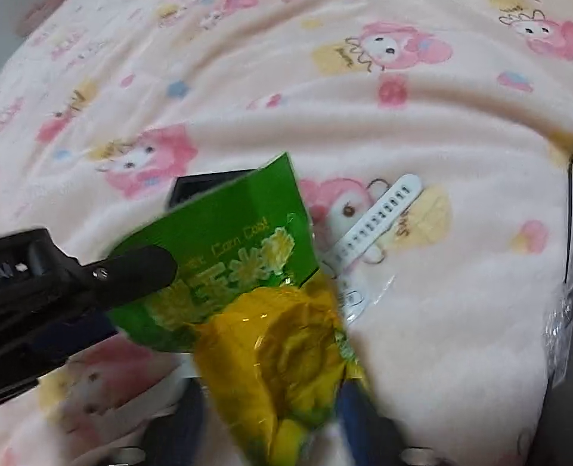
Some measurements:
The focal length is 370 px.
Give the pixel coordinates of a corn snack packet. <276, 336>
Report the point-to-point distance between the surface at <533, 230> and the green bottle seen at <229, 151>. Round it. Not in frame
